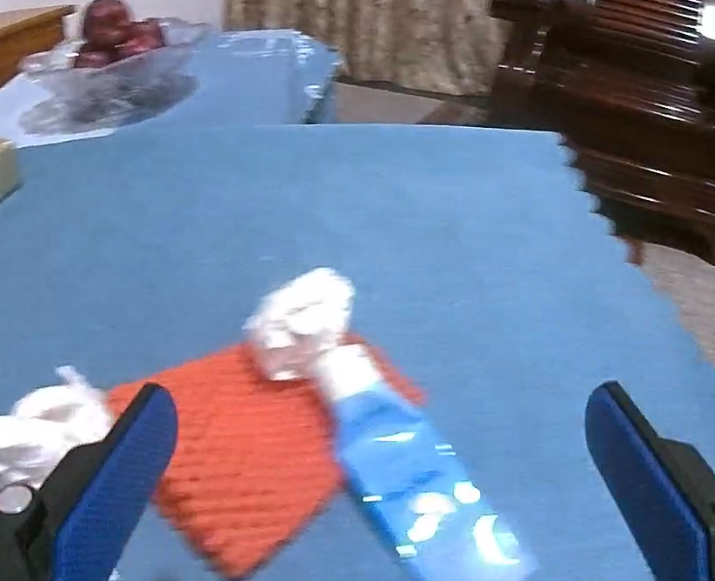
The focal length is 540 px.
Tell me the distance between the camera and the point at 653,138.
The camera is 114 cm from the point at 653,138.
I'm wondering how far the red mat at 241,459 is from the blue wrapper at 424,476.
Just about 8 cm.
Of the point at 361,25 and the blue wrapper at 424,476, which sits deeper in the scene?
I think the point at 361,25.
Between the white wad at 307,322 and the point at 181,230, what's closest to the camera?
The white wad at 307,322 sits closer.
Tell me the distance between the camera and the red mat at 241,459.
That's 22 cm.
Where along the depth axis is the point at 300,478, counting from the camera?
Depth: 22 cm.
